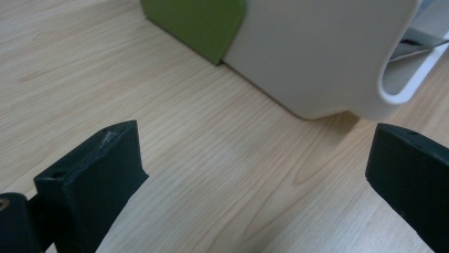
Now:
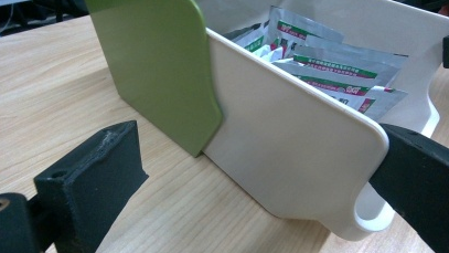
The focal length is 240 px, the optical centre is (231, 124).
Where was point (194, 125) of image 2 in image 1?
[217, 27]
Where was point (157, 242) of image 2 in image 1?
[183, 125]
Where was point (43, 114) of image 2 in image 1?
[77, 29]
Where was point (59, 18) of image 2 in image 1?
out of view
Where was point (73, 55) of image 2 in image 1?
out of view
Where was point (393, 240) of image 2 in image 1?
hidden
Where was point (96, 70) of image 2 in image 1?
out of view
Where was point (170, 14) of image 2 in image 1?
out of view
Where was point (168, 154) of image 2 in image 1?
[191, 63]
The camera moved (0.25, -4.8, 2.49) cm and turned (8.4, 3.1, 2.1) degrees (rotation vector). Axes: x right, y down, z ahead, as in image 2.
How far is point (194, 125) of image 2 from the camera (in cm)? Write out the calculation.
In image 1: (217, 27)
Lens distortion: small
With the camera's turn undone = (217, 27) rotated by (-8.4, -3.1, -2.1) degrees = (202, 66)
Shift in y = 66 - 125 = -59 px
Pixels from centre = 66 - 124 = -58 px
Depth = (focal length · move down - pixels from centre · move ahead) / shift = (240 · (-4.8) - (-58) · 2.49) / (-59) = (-1152 - (-144.42)) / (-59) = -1007.58 / (-59) = 17.1 cm
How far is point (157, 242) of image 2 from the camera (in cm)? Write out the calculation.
In image 1: (183, 125)
Lens distortion: small
With the camera's turn undone = (183, 125) rotated by (-8.4, -3.1, -2.1) degrees = (169, 163)
Shift in y = 163 - 242 = -79 px
Pixels from centre = 163 - 124 = 39 px
Depth = (focal length · move down - pixels from centre · move ahead) / shift = (240 · (-4.8) - 39 · 2.49) / (-79) = (-1152 - 97.11) / (-79) = -1249.11 / (-79) = 15.8 cm
